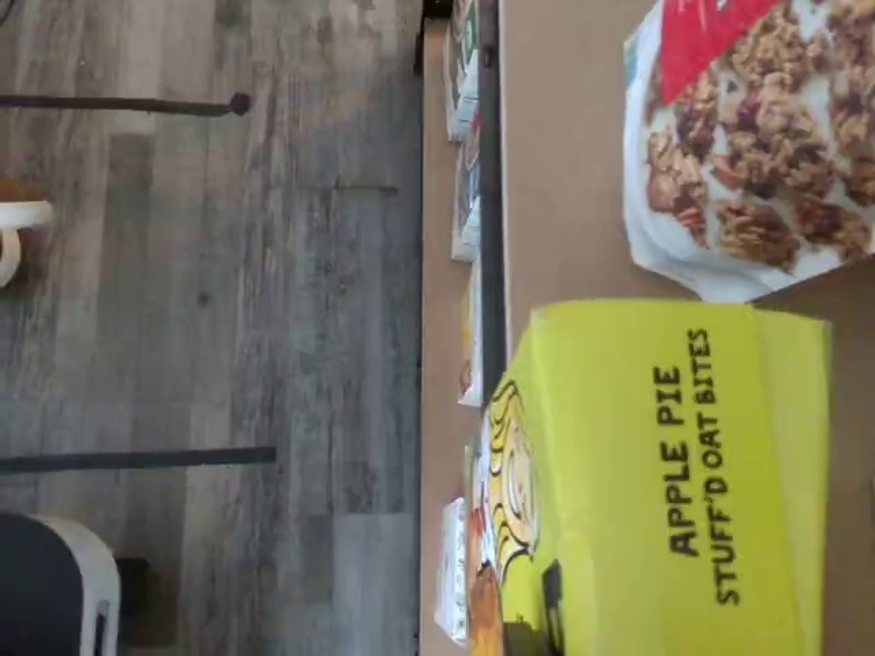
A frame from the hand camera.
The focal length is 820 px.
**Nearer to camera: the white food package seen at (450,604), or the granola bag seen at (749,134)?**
The granola bag

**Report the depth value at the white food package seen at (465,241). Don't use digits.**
Ninety-three centimetres

